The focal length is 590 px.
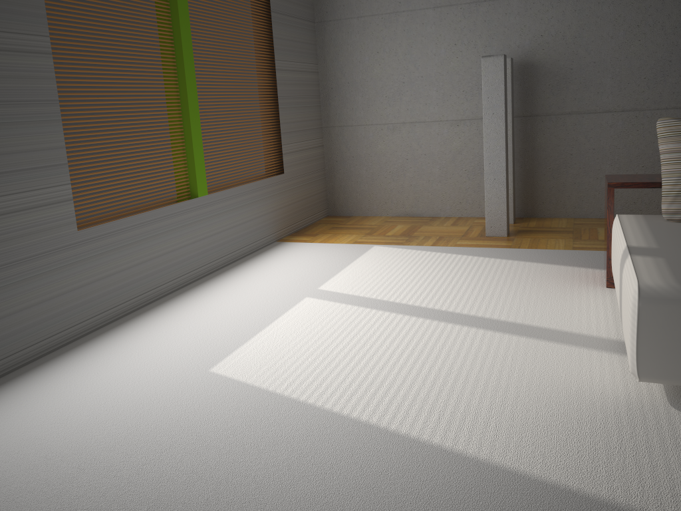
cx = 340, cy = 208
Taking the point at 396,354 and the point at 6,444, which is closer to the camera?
the point at 6,444

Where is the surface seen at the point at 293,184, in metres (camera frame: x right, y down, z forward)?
(-0.51, -0.26, 6.40)

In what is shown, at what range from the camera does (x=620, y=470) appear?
2.05m

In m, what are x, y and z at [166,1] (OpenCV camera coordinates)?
(-1.35, -1.61, 4.58)

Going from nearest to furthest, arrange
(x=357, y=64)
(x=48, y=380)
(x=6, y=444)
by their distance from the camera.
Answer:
1. (x=6, y=444)
2. (x=48, y=380)
3. (x=357, y=64)

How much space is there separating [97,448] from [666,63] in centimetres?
577

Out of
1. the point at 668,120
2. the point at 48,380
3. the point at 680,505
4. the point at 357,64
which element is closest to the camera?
the point at 680,505

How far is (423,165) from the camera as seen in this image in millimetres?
6727

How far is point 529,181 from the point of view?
6328 millimetres

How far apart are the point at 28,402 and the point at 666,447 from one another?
280 centimetres

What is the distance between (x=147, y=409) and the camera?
271 cm

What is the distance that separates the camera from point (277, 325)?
367 cm

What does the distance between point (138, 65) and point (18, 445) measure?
2.70 m

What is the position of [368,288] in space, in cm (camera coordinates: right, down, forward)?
(20, 58, 429)

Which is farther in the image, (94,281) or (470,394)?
(94,281)

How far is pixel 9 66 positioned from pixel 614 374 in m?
3.49

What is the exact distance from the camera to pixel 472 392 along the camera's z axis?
105 inches

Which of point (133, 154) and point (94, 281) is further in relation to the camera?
point (133, 154)

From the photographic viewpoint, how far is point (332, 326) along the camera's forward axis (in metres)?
3.59

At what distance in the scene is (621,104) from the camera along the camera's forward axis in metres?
5.86

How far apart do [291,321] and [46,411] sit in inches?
57.7

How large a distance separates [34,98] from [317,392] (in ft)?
7.52

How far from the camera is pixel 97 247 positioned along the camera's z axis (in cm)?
379
